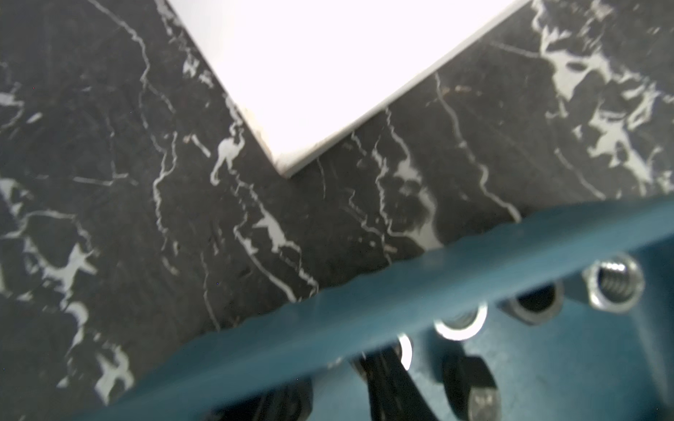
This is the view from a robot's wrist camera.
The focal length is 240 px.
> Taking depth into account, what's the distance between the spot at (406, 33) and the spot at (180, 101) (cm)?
Around 10.1 cm, point to point.
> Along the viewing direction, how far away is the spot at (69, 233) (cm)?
10.5 cm from the camera.
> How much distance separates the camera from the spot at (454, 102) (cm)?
Estimated at 11.2 cm.
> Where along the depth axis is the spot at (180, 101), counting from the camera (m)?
I'd estimate 0.107 m.
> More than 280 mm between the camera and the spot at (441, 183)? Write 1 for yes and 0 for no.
0
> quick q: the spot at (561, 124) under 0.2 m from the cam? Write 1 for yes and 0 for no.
1
